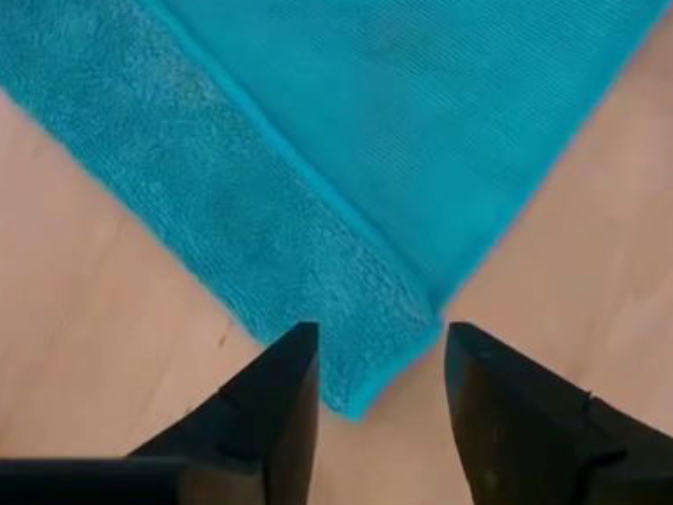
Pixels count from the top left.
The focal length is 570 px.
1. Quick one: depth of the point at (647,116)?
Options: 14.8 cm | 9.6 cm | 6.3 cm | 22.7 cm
22.7 cm
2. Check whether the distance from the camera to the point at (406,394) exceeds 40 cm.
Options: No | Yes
No
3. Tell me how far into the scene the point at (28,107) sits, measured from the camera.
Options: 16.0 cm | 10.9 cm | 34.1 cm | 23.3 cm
23.3 cm
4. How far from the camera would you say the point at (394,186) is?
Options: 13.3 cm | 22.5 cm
22.5 cm
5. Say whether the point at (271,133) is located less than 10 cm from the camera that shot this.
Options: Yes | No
No
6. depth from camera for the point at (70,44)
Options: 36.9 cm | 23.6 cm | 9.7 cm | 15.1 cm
23.6 cm
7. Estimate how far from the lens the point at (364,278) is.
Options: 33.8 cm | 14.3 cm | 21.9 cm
21.9 cm
